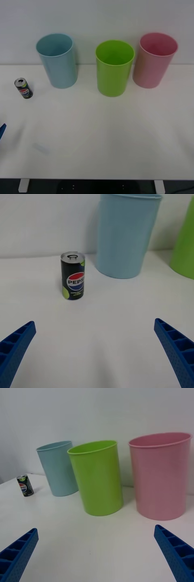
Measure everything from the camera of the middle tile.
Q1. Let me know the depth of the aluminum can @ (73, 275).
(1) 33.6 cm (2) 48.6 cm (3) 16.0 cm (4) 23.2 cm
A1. 1

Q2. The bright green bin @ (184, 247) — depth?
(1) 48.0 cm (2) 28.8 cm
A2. 1

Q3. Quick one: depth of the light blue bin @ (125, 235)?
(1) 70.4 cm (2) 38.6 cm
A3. 2

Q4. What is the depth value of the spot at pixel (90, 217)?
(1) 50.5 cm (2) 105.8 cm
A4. 1

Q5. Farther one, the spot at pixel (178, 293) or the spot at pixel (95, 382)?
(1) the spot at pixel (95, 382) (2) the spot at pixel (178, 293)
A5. 2

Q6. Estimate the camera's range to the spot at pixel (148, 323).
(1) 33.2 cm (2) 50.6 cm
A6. 1

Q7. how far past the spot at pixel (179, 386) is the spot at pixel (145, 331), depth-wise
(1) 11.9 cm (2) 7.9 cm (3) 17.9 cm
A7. 2

